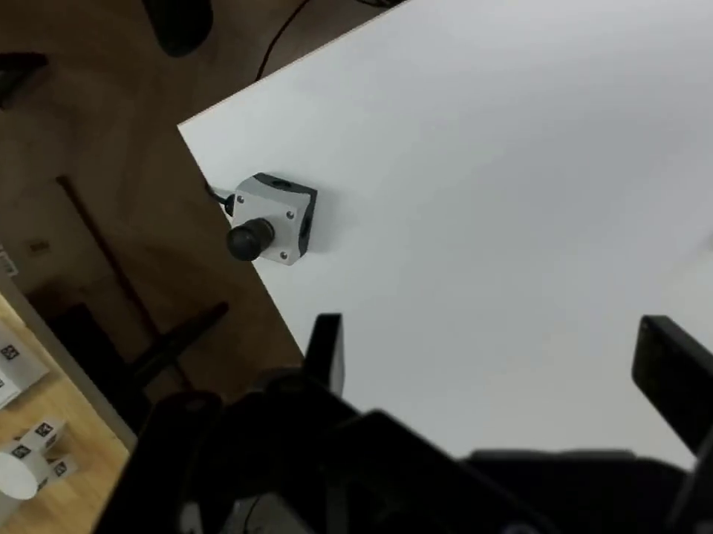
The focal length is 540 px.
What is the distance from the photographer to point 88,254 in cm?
173.1

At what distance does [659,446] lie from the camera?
24.46 inches

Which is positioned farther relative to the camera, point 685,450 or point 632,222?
point 685,450

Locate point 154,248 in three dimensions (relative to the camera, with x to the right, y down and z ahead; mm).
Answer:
(-605, -57, 1685)

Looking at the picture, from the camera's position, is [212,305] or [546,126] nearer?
[546,126]

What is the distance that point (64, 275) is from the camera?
1.790 meters

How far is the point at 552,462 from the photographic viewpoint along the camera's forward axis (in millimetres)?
93

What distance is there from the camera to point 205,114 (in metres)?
0.630

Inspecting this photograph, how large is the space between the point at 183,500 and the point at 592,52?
20.59 inches

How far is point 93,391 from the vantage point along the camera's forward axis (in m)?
1.005

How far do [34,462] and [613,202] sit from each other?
39.61 inches

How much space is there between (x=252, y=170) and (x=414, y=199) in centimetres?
19.3

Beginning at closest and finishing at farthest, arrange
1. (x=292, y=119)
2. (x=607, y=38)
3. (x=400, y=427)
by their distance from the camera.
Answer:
(x=400, y=427)
(x=607, y=38)
(x=292, y=119)

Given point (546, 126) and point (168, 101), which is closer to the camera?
point (546, 126)

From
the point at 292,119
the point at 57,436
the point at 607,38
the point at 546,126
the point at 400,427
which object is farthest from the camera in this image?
the point at 57,436

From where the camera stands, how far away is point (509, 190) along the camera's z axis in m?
0.558

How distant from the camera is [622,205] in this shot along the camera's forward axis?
0.529 meters

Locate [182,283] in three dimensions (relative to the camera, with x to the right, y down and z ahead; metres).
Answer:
(-0.531, 0.052, 1.709)

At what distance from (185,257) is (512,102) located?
1.329 meters

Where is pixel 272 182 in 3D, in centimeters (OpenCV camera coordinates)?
(-9.4, -9.5, 62.0)

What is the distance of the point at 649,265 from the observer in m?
0.544

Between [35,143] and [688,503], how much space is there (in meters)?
1.913

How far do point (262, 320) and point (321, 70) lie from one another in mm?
1198
